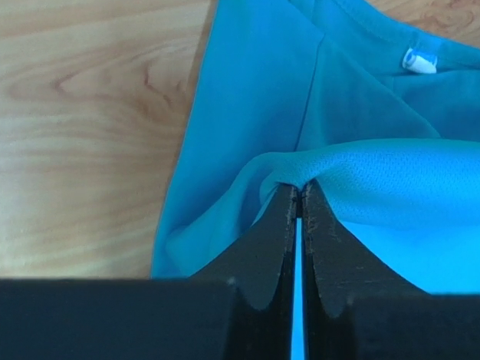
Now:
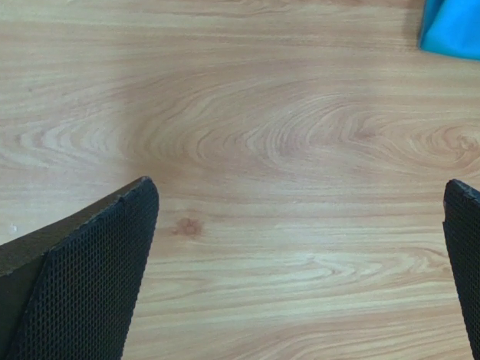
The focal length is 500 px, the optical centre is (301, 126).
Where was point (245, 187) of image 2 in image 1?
out of view
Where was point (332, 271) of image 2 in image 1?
out of view
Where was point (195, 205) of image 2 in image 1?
out of view
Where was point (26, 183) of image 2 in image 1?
out of view
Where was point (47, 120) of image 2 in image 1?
out of view
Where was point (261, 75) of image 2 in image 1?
out of view
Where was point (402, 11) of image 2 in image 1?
hidden
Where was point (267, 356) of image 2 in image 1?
out of view
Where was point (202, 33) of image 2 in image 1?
out of view
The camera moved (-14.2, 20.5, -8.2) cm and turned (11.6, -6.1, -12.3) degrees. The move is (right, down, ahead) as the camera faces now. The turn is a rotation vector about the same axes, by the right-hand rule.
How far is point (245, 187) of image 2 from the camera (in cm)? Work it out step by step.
Match in image 1: out of view, so can't triangulate
Depth by eye: about 31.1 cm
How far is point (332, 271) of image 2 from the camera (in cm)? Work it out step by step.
Match in image 1: out of view, so can't triangulate
Depth by eye: about 33.1 cm
